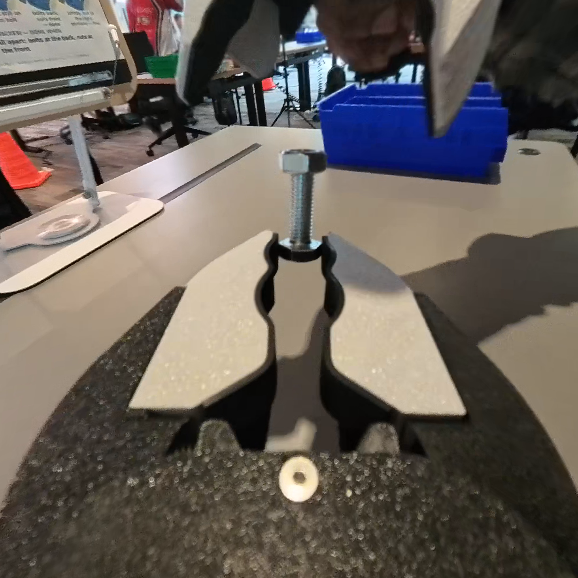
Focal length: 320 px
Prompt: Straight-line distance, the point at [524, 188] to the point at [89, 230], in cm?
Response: ~60.8 centimeters

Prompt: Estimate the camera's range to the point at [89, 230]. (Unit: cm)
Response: ~43.2 centimeters

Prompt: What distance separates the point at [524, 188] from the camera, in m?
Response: ~0.431 meters

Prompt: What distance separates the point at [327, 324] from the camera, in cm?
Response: ~27.8 centimeters

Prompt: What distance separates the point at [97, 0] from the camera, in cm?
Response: ~36.9 centimeters

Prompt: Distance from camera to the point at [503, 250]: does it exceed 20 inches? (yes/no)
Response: No

